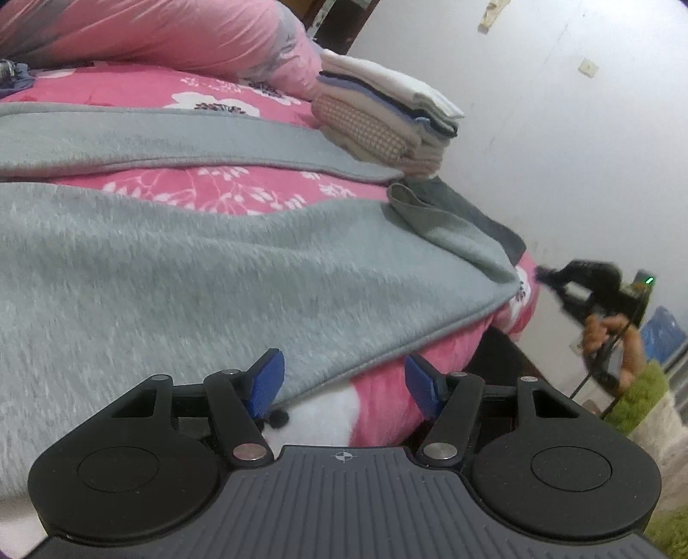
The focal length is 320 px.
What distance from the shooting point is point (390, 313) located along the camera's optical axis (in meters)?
0.239

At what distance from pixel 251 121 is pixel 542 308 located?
4.888 ft

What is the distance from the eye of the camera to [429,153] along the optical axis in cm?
68.4

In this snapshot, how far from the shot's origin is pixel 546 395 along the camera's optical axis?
7.9 cm

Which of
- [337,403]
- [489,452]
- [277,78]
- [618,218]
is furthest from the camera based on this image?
[618,218]

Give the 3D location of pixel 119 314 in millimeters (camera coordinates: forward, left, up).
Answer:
(136, 117, -16)

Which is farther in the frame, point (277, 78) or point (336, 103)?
point (277, 78)

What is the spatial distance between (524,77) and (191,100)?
1.603 m

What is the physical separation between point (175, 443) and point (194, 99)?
24.40 inches

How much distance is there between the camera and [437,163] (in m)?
0.740

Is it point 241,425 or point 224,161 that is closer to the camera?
point 241,425

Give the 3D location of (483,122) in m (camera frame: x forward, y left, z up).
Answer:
(1.439, -0.725, 0.846)

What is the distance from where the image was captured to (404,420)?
21.1 cm

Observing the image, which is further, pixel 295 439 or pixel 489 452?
pixel 295 439

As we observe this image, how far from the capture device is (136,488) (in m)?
0.043

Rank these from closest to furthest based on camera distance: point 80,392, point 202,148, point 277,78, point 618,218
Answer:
point 80,392
point 202,148
point 277,78
point 618,218

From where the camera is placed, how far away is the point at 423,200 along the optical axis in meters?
0.559

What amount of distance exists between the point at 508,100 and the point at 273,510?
5.985 feet

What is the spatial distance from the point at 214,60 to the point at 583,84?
1613 mm

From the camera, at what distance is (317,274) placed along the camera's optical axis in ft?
0.712

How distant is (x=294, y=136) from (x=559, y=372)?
5.264ft

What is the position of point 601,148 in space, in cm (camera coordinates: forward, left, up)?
(106.9, -121.3, 64.0)

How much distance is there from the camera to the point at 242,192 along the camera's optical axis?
302 mm
